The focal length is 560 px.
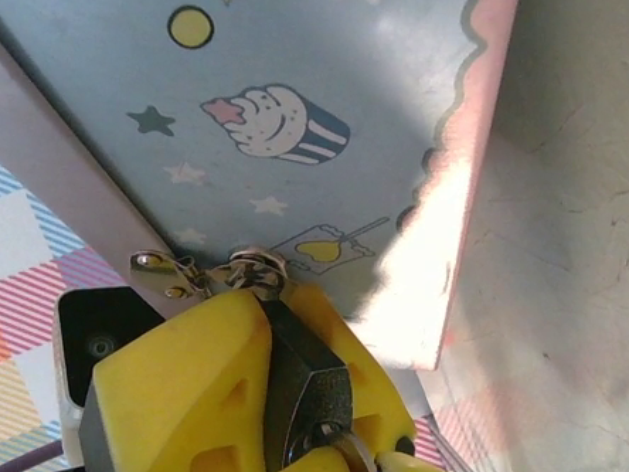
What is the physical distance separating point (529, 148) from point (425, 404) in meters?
0.563

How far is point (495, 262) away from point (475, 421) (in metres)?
0.215

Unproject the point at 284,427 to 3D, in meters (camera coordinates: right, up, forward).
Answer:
(-0.005, -0.034, 0.096)

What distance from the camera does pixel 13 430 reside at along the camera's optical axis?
0.655 metres

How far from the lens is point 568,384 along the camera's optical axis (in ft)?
0.720

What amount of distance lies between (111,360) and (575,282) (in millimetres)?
149

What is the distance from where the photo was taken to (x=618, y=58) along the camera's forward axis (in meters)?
0.127

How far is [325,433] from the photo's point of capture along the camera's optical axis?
95 millimetres

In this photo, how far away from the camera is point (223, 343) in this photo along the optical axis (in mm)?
97

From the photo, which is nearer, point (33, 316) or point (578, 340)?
point (578, 340)

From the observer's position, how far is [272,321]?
0.104 m

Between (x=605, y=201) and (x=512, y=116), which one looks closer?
(x=605, y=201)

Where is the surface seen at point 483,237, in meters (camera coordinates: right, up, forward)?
(0.078, -0.001, 0.254)

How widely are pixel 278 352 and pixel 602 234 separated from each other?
0.110 metres

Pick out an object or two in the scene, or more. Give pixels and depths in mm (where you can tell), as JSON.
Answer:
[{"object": "tin", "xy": [301, 60]}, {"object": "padlock", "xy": [306, 401], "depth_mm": 93}, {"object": "thin shackle", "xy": [252, 272], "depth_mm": 115}, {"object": "key", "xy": [349, 450], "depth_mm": 88}]

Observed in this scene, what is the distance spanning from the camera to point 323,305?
0.108 meters

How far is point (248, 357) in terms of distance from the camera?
0.312ft

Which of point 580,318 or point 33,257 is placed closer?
point 580,318
